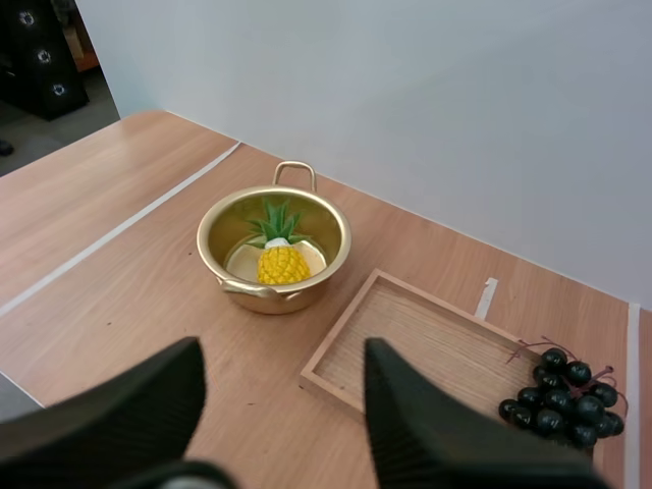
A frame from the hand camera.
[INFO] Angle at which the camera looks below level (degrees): 46
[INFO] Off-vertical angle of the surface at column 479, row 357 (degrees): 89
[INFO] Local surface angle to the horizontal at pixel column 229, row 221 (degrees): 81
